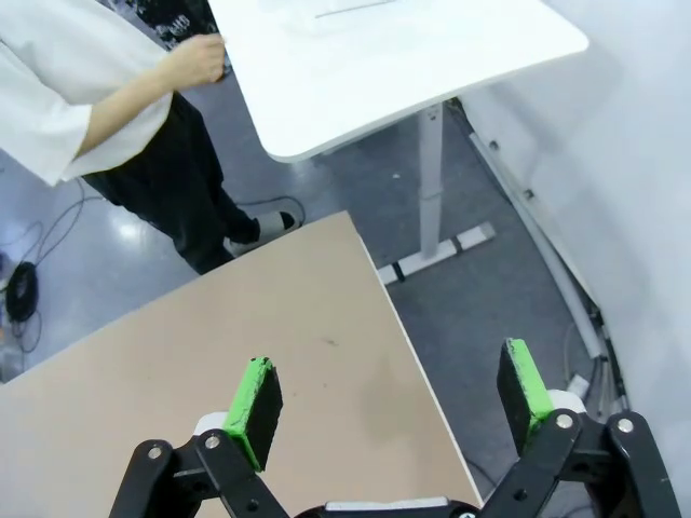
Operator: depth of the surface at x=81, y=410
Use meters. Just the number.
Robot: 0.401
Operator: Determine the additional camera distance of the surface at x=351, y=201 over the surface at x=130, y=367. Use meters. Just the number.
Robot: 1.142
Operator: From the camera, how far is the surface at x=287, y=439? Use meters. Just the number.
Robot: 0.365
Operator: how far between the surface at x=81, y=410 and the surface at x=611, y=312
Use meters. Just the number.
Robot: 1.328
Operator: I need the actual distance from the surface at x=130, y=367 to the surface at x=287, y=439, not the on-screen one. Use meters. Just the number.
Robot: 0.222
Operator: The surface at x=389, y=198 or the surface at x=611, y=312, farther from camera?
Robot: surface at x=389, y=198
Operator: For this image, determine the depth of the surface at x=592, y=273. Use meters. Just the number.
Robot: 1.057
